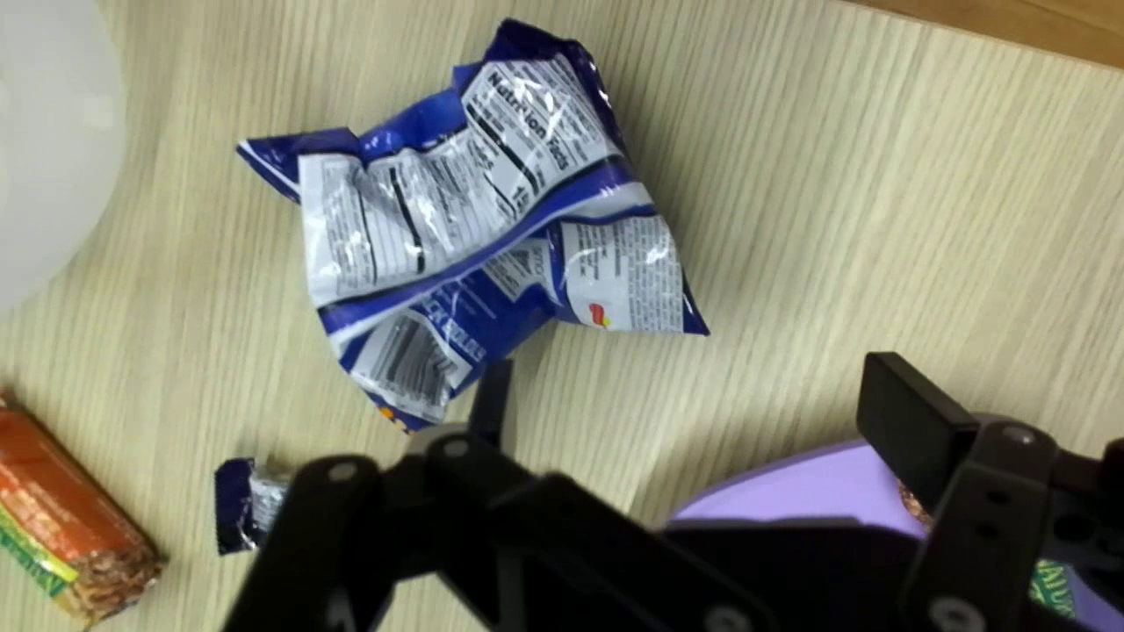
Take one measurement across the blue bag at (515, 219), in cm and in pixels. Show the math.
Physical span: about 11.3 cm
Edges: (317, 311), (630, 166)
Span in the image = sqrt((630 - 317)^2 + (311 - 166)^2) = 345 px
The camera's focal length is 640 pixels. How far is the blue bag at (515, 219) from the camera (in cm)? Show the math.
Distance from the camera = focal length * physical span / span in the image = 640 * 11.3 / 345 = 21.0 cm
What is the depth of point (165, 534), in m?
0.315
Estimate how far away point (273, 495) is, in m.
0.281
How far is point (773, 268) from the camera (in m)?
0.253
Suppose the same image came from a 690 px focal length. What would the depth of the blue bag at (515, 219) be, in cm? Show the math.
Distance from the camera = focal length * physical span / span in the image = 690 * 11.3 / 345 = 22.6 cm
